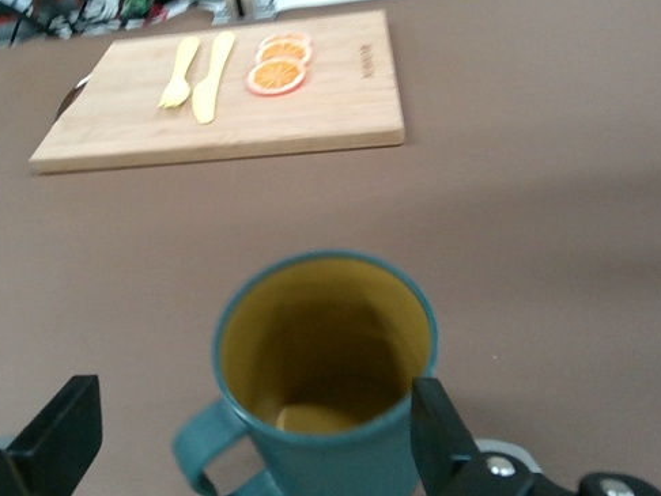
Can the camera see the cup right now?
Yes

